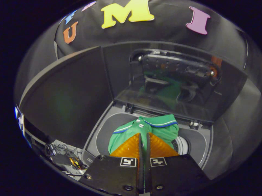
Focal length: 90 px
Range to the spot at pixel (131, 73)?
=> approximately 21.0 centimeters
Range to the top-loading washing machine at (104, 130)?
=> approximately 27.3 centimeters
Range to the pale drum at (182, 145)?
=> approximately 22.7 centimeters
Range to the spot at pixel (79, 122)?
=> approximately 25.0 centimeters
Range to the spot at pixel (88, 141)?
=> approximately 21.7 centimeters
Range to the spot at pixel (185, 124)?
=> approximately 22.2 centimeters
